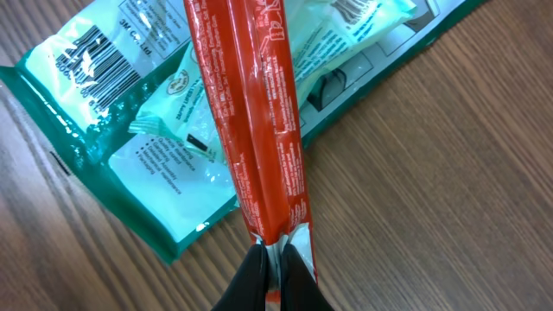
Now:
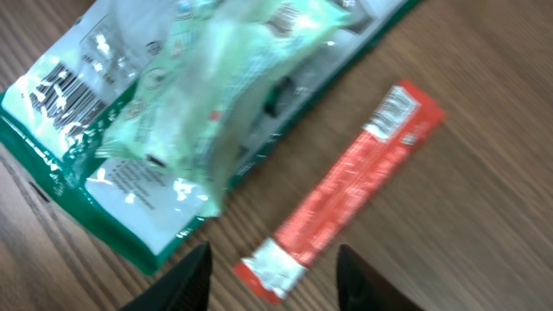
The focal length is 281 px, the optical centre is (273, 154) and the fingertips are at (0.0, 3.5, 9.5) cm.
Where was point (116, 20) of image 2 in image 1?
out of view
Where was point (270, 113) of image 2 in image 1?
[315, 105]
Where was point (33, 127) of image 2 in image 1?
[58, 93]
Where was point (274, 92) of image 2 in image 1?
[321, 83]
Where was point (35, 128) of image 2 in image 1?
[61, 94]
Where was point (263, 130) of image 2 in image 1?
[305, 122]
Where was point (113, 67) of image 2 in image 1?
[152, 37]
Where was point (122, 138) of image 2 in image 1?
[160, 114]
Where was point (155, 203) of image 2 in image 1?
[182, 187]
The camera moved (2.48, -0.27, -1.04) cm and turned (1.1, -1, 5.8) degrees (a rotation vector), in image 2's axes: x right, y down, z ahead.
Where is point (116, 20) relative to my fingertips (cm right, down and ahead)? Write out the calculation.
Match in image 1: out of view, so can't triangulate
Depth ~ 16.0 cm
Right of the camera ~ -9.1 cm
Down from the camera ~ -7.8 cm
Offset = (right, down, depth) - fingertips = (-9.1, -7.8, 16.0) - (0.0, 3.5, 9.5) = (-9.1, -11.3, 6.5) cm
If I closed now, would that point be between the fingertips? no
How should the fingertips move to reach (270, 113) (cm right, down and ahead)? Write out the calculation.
Match in image 1: (315, 105)
Lens distortion: small
With the camera's turn undone = (315, 105) rotated by (-1.1, 1, -5.8) degrees = (315, 106)
Parallax in x = 315 - 270 = 45 px
Pixels from centre = 315 - 273 = 42 px
Depth = (focal length * move right - pixels from centre * move ahead) / parallax = (281 * 2.48 - 42 * (-1.04)) / 45 = (696.88 - (-43.68)) / 45 = 740.56 / 45 = 16.5 cm
Right of the camera = (x - centre x) * depth / focal length = (270 - 273) * 16.5 / 281 = -0.2 cm
Down from the camera = (y - centre y) * depth / focal length = (113 - 154) * 16.5 / 281 = -2.4 cm
Offset = (right, down, depth) - fingertips = (-0.2, -2.4, 16.5) - (0.0, 3.5, 9.5) = (-0.2, -5.9, 7.0) cm
If I closed now, would that point be between the fingertips? no
